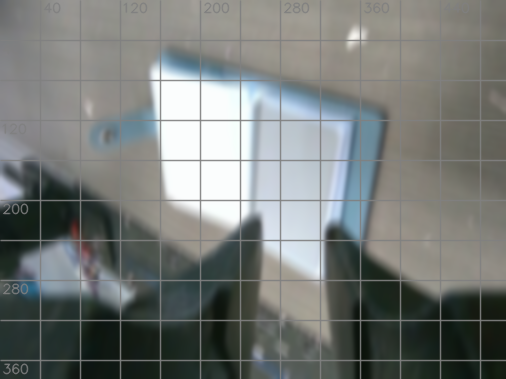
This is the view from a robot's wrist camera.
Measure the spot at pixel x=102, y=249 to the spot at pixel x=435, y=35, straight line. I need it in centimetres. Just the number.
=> 40.6
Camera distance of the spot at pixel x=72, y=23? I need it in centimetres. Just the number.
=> 33.7
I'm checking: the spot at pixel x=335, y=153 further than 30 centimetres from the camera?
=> no
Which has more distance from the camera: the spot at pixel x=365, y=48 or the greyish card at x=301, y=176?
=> greyish card at x=301, y=176
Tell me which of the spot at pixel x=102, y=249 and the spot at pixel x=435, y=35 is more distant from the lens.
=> spot at pixel x=102, y=249
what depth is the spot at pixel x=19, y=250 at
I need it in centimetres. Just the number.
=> 45.0
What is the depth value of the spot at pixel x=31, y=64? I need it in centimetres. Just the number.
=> 42.6
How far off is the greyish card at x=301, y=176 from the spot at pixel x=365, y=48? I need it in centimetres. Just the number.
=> 7.1
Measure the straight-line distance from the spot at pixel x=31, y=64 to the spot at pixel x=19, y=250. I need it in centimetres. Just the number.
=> 19.2
